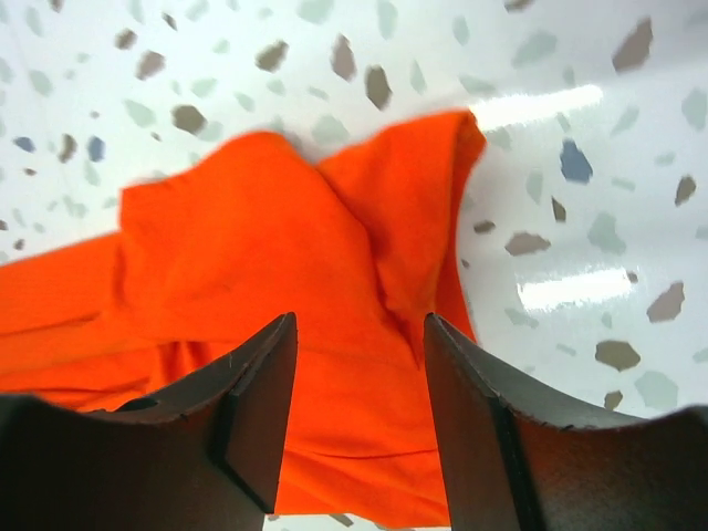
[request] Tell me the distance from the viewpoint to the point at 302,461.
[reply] Somewhere near 27.5 cm.
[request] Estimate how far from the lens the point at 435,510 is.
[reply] 25.0 cm or so.
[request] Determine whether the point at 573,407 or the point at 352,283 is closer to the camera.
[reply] Pretty sure it's the point at 573,407.
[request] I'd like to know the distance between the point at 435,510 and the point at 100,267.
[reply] Just about 25.8 cm.
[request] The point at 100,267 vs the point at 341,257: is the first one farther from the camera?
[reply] Yes.
